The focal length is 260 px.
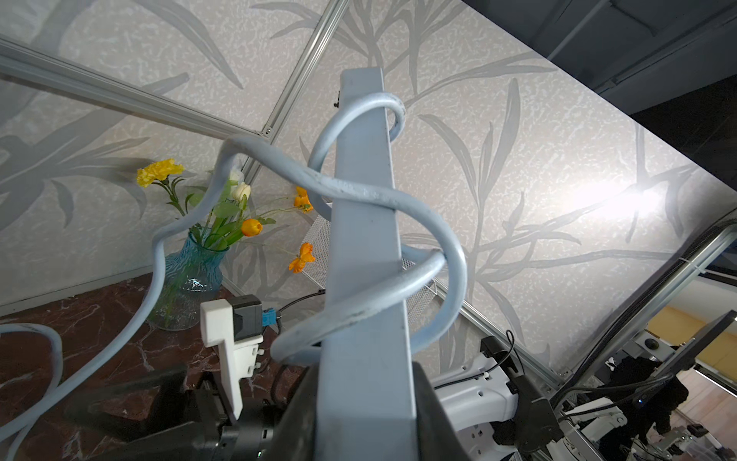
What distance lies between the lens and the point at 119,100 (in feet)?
1.245

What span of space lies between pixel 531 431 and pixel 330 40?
0.882 meters

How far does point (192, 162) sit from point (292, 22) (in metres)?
0.391

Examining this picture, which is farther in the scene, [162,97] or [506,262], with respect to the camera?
[506,262]

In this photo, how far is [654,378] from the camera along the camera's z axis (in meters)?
0.561

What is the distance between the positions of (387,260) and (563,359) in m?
0.856

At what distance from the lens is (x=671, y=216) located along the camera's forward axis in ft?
1.998

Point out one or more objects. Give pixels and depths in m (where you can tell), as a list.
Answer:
- pale cord (398,199)
- white power strip (364,239): 0.093 m

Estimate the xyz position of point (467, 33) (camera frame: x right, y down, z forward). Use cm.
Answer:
(25.3, -46.0, 64.6)

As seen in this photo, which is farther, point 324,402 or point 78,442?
point 78,442

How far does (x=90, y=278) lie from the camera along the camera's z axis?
54.9cm

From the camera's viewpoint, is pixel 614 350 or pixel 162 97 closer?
pixel 162 97

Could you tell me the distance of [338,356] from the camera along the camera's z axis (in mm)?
74

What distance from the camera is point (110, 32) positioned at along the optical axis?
35.9cm

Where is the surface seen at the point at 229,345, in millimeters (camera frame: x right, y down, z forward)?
(-118, 93, 222)

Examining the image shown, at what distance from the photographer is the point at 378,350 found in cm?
7.4

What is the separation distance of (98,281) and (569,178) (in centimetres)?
110.1

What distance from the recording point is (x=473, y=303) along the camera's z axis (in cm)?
72.1
